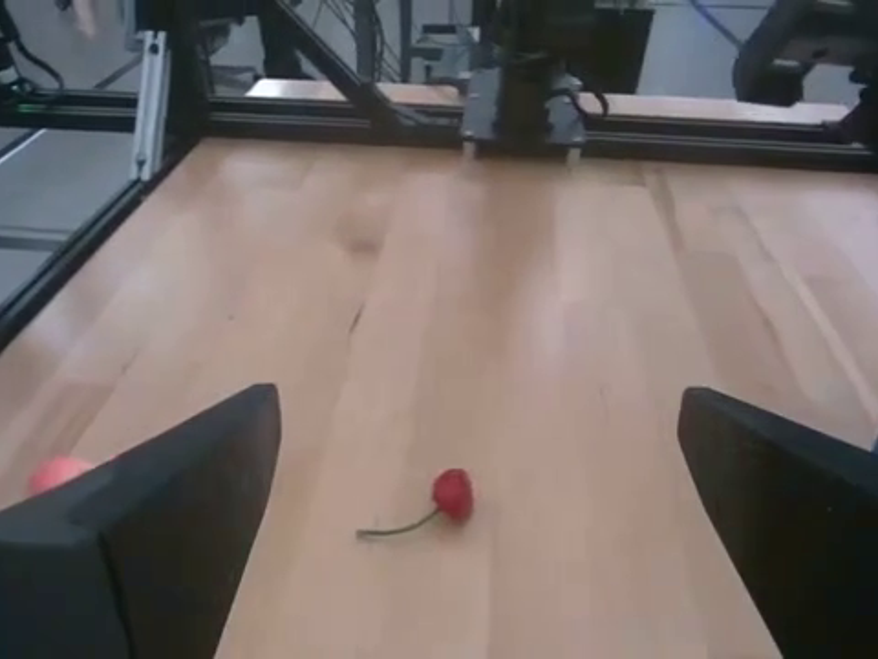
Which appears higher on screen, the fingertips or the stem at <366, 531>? the fingertips
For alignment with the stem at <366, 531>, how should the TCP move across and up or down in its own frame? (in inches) left: 1.4 in, down: 5.7 in
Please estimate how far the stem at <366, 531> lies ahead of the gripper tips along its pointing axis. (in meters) 0.143 m
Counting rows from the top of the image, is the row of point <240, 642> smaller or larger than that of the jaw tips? larger
